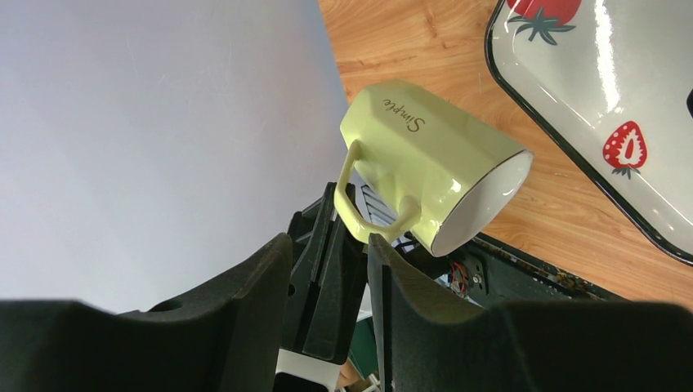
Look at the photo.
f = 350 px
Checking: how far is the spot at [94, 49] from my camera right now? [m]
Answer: Looks like 0.597 m.
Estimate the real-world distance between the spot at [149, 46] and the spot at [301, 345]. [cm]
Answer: Close to 62.1 cm.
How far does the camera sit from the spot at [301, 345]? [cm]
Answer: The camera is 24.3 cm from the spot at [301, 345].
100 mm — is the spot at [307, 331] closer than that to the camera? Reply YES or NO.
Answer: NO.
